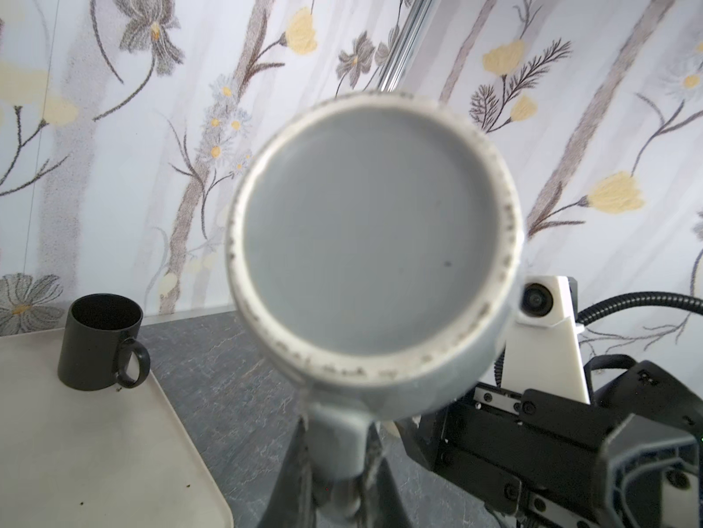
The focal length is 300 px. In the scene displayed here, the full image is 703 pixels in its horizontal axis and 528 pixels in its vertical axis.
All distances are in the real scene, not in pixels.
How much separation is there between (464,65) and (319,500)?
82.5 cm

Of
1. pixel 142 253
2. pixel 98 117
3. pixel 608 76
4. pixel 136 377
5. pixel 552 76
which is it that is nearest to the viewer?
pixel 98 117

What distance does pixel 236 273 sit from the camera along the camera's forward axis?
0.198 feet

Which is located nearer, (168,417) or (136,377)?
(168,417)

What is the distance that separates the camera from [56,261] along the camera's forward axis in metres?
0.422

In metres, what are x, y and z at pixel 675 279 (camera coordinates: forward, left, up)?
(0.527, -0.549, -0.024)

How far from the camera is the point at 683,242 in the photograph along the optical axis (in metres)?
0.522

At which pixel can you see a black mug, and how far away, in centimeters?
[101, 348], 36.6 centimeters

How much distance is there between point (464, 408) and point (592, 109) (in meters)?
0.635

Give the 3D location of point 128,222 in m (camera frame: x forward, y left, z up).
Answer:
(0.475, 0.376, 0.065)

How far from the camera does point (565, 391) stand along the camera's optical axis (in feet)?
0.636

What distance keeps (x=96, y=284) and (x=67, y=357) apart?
0.510 ft

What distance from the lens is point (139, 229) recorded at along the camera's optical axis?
1.619 ft

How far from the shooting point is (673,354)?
0.532 metres

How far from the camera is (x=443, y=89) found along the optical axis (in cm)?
70.8

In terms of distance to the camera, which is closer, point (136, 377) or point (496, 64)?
point (136, 377)

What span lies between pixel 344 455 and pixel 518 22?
2.762ft

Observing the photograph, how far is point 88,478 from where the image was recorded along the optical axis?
311 mm
